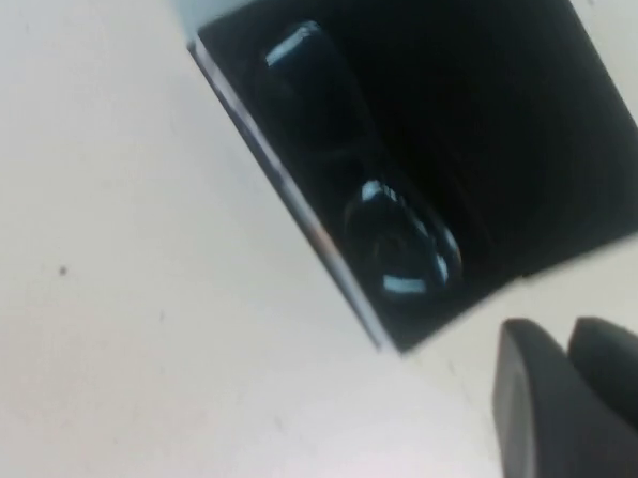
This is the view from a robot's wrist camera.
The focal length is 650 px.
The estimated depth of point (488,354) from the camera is 32.7 cm.
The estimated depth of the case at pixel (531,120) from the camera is 27.0 cm.
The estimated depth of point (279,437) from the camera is 30.7 cm.
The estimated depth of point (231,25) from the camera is 27.4 cm.
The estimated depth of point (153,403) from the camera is 29.8 cm.
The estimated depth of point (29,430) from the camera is 28.8 cm.
